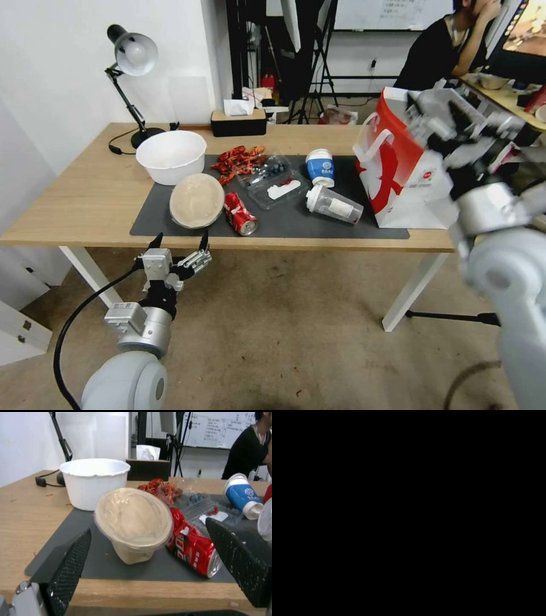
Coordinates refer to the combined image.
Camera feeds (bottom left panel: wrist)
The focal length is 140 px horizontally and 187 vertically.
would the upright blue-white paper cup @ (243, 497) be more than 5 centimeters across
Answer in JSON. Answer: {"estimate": true}
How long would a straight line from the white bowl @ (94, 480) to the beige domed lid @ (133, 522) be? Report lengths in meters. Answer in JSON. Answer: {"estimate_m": 0.16}
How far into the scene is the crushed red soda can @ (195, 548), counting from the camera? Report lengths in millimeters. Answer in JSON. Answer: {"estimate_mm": 236}
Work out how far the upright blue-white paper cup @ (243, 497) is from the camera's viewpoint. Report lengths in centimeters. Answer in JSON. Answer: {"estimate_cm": 45}
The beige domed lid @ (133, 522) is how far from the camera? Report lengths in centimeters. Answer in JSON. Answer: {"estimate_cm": 29}
